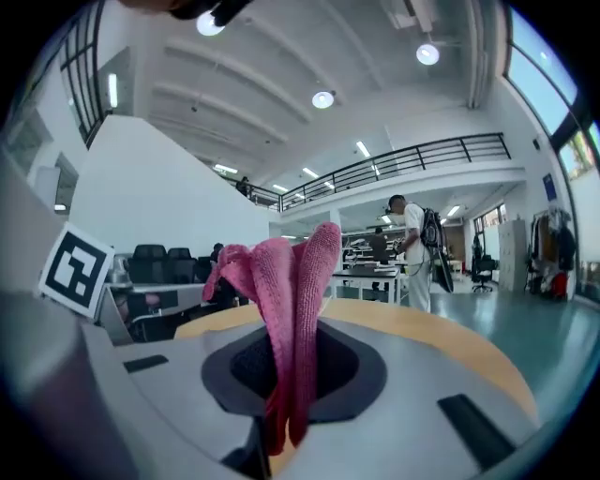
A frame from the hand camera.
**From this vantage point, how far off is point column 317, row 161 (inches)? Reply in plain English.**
Seen from the camera, point column 317, row 161 lies at a depth of 167.4 in.

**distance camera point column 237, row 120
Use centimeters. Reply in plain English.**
In camera coordinates, point column 237, row 120 has a depth of 322.7 cm.

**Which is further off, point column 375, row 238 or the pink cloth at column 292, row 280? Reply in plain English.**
Comparing point column 375, row 238 with the pink cloth at column 292, row 280, the object at greater depth is point column 375, row 238.

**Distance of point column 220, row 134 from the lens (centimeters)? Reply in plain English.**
Seen from the camera, point column 220, row 134 lies at a depth of 347.5 cm.

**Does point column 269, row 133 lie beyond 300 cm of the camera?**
yes

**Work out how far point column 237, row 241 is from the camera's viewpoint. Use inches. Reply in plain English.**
The camera is separated from point column 237, row 241 by 98.7 in.

